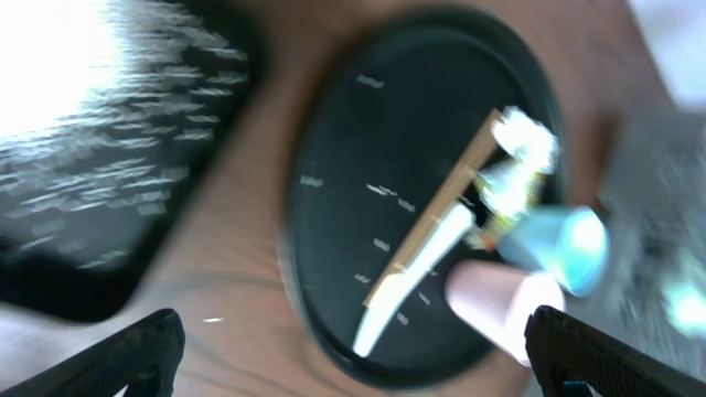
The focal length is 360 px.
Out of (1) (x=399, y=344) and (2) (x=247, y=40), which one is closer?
(2) (x=247, y=40)

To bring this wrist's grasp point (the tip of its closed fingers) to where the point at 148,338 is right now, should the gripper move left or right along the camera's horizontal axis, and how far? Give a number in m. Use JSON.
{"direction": "left", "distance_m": 0.045}

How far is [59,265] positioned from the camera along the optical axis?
0.198 metres

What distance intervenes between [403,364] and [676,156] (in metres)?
0.459

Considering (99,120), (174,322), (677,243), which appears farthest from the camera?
(677,243)

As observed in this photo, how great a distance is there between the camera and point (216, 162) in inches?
9.40

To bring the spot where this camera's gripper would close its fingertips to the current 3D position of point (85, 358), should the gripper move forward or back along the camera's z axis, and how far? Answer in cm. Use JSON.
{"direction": "back", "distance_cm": 3.0}

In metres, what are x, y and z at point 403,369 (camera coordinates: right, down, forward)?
(0.047, 0.168, 0.350)

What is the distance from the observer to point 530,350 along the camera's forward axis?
0.095 m

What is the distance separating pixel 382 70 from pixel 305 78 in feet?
0.225

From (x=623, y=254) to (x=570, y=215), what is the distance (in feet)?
0.658

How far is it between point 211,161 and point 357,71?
131 millimetres

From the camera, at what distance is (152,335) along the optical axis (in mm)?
81

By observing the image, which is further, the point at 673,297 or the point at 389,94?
the point at 673,297

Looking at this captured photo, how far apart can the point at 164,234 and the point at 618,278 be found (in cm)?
53.1

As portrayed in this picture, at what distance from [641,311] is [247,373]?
1.592ft

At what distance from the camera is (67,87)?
18.9 centimetres

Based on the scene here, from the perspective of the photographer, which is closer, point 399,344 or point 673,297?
point 399,344

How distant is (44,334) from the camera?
0.664ft

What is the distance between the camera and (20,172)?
185 millimetres

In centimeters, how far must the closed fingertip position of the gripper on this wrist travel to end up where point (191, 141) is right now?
18.1

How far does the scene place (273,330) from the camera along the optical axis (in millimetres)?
278

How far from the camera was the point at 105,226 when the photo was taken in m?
0.208

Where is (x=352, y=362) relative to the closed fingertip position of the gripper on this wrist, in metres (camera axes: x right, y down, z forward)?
(-0.002, 0.110, 0.218)

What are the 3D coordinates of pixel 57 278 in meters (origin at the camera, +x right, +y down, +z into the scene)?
(-0.167, 0.045, 0.198)

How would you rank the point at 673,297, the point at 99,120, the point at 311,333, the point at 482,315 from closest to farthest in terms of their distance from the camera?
1. the point at 99,120
2. the point at 311,333
3. the point at 482,315
4. the point at 673,297

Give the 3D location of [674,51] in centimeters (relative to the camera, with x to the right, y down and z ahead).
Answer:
(48.5, -22.4, 53.9)
